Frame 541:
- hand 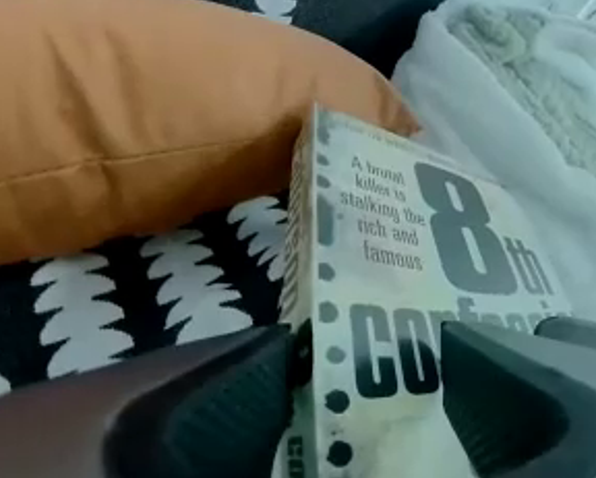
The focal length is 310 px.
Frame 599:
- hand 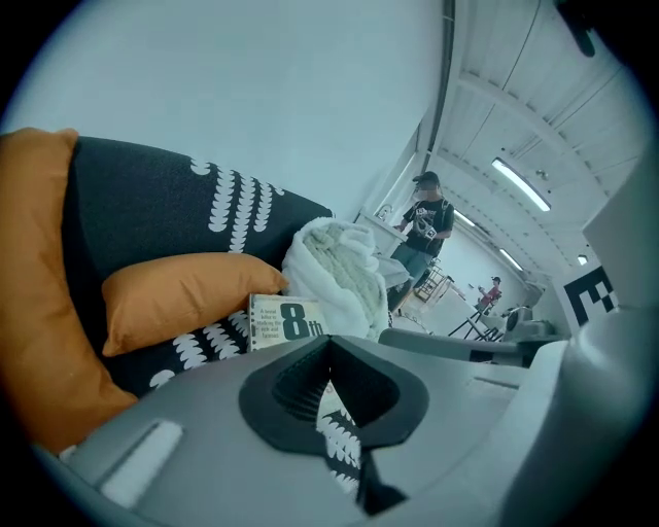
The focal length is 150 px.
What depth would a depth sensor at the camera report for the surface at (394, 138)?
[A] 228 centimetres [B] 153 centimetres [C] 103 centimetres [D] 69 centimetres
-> [C]
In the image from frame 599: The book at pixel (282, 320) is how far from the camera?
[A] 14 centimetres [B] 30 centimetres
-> [B]
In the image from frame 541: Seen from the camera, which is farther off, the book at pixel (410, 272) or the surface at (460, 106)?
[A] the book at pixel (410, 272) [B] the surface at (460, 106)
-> [B]
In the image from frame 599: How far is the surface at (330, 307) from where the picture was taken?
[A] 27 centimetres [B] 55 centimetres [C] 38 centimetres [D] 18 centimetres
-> [C]
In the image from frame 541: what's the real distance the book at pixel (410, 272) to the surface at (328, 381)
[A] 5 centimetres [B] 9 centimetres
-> [A]
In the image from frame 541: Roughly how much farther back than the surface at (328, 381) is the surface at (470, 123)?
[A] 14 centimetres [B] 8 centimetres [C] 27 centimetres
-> [A]
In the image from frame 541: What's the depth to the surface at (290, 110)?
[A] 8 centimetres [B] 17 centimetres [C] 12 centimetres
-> [B]
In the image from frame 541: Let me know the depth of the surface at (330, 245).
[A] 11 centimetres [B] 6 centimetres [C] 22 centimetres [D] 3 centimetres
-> [A]
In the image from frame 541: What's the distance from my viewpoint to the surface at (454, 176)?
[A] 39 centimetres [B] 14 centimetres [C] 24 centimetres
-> [B]
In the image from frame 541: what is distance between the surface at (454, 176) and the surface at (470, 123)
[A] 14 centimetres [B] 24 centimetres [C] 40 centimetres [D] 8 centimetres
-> [A]
